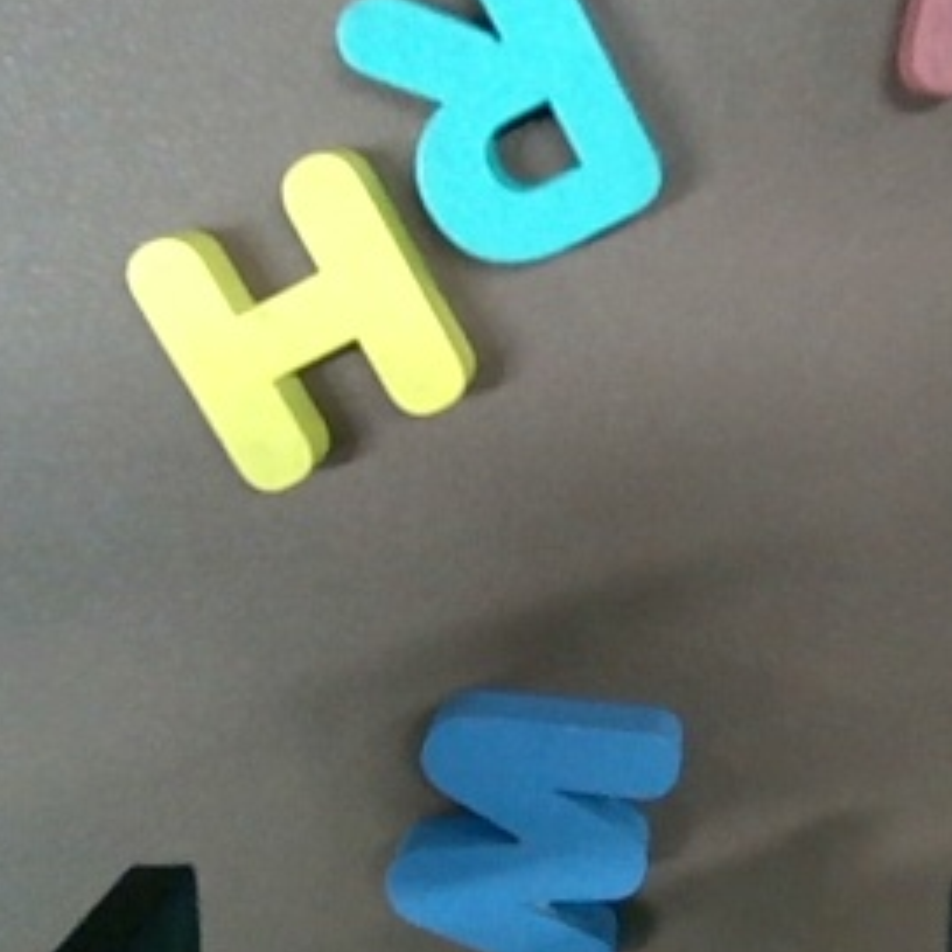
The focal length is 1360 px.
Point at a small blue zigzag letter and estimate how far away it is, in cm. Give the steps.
Pixel: (519, 880)
Edge pixels: (439, 790), (644, 859)
Apparent size = sqrt((644 - 439)**2 + (859 - 790)**2) = 216 px
Physical size ~ 2.7 cm
Distance from the camera = focal length * physical size / apparent size = 1360 * 2.7 / 216 = 17.0 cm
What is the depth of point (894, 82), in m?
0.153
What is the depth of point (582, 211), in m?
0.150
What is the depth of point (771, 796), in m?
0.176
